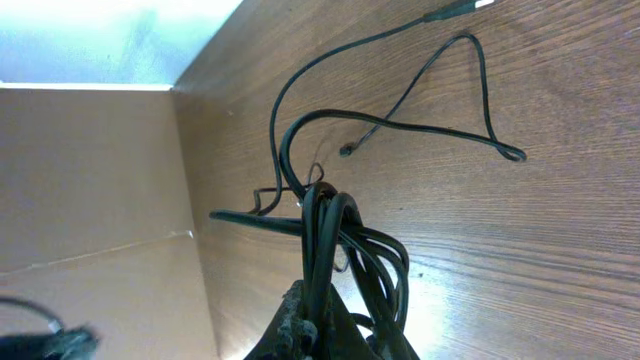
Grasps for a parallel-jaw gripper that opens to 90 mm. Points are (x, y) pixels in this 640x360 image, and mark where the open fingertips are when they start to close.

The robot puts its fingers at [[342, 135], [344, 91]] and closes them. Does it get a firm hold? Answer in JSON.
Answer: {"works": true}

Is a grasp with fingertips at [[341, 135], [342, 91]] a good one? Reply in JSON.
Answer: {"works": true}

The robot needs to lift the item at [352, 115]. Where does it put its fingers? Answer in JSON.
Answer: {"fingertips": [[341, 126], [342, 101]]}

